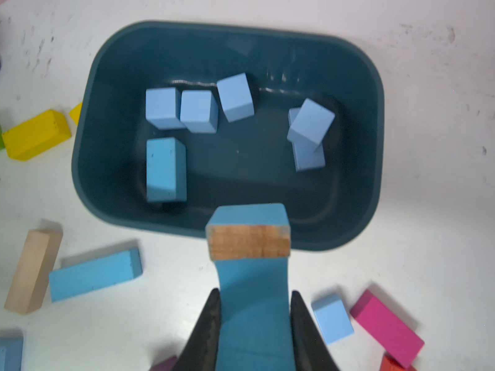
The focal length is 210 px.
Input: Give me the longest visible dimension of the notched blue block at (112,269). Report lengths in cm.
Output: 8.9 cm.
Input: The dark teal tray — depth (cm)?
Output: 21.0 cm.
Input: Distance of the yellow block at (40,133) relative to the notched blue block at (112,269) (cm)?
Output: 16.1 cm.
